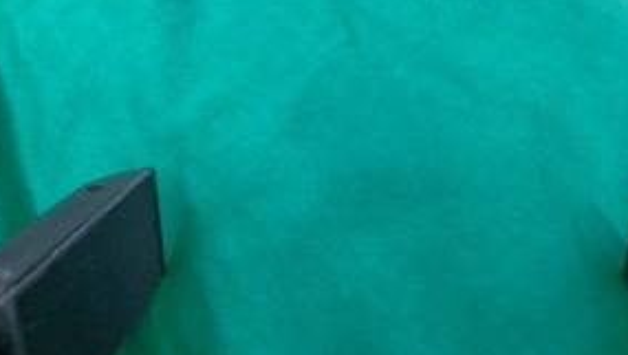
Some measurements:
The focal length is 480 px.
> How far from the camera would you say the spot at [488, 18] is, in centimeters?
The spot at [488, 18] lies at roughly 12.8 centimeters from the camera.
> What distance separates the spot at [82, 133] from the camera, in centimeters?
The depth of the spot at [82, 133] is 13.6 centimeters.
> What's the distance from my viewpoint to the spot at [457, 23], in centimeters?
The spot at [457, 23] lies at roughly 12.1 centimeters from the camera.
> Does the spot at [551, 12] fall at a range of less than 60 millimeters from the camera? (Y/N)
N.
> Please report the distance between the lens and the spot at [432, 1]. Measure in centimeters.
In camera coordinates, the spot at [432, 1] has a depth of 14.2 centimeters.
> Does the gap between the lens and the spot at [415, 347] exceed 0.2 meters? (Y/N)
N.
